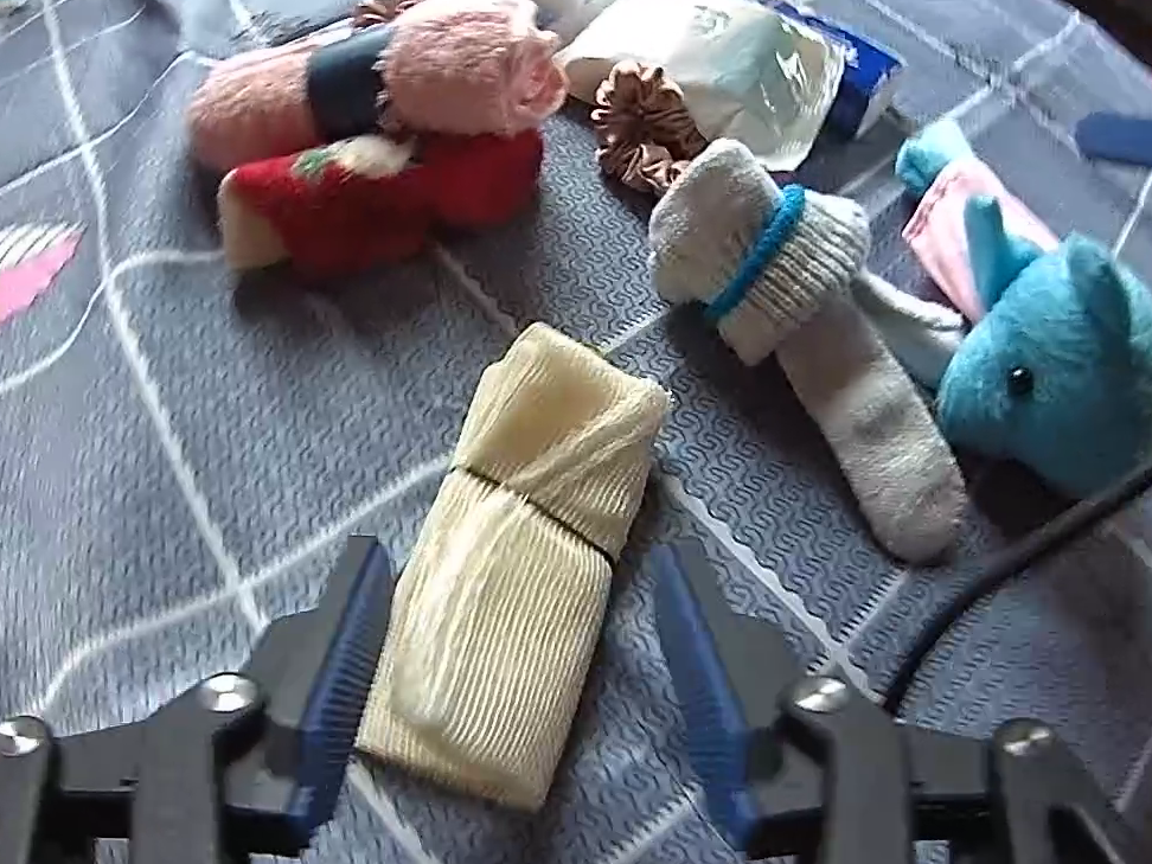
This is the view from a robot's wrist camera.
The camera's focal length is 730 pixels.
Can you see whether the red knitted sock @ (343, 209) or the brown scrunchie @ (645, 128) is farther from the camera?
The brown scrunchie
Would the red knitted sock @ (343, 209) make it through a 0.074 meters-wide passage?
Yep
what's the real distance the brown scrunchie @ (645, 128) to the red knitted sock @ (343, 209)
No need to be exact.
~11 centimeters
